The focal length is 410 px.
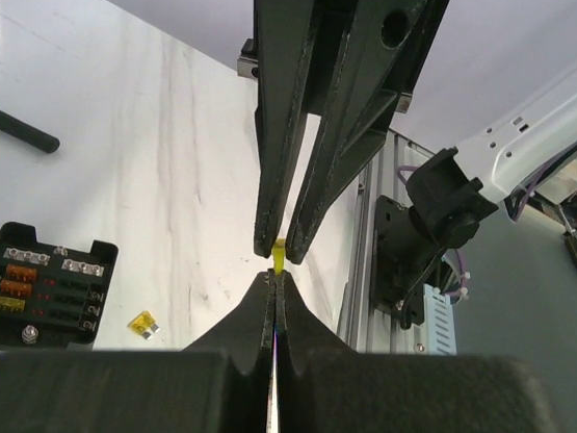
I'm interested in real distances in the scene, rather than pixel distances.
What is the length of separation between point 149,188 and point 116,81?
181 mm

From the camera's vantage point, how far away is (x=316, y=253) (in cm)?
47.6

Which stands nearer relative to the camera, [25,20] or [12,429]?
[12,429]

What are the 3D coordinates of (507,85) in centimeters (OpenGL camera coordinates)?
(36.6, 21.7, -69.2)

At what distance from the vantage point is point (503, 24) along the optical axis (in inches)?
24.67

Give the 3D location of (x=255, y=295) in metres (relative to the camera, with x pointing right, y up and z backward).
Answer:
(-0.010, -0.023, -0.118)

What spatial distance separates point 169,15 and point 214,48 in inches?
3.27

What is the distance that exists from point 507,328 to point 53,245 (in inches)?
21.48

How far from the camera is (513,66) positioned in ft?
2.194

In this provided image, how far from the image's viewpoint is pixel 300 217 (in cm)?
14.0

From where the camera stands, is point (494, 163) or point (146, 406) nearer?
point (146, 406)

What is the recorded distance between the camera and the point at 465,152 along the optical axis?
1.402 ft

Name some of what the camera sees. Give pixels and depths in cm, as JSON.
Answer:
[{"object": "loose fuse", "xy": [141, 324], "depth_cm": 32.8}, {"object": "yellow fuse", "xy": [279, 254], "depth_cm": 14.6}, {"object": "fuse box", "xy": [34, 287], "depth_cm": 28.4}, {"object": "smooth worktop", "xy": [172, 164], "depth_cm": 46.0}]

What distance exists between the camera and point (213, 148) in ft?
1.678

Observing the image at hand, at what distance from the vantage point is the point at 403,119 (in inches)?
29.33

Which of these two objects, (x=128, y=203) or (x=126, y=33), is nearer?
(x=128, y=203)

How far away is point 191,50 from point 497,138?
18.19 inches

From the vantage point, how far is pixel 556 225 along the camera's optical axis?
79.6cm
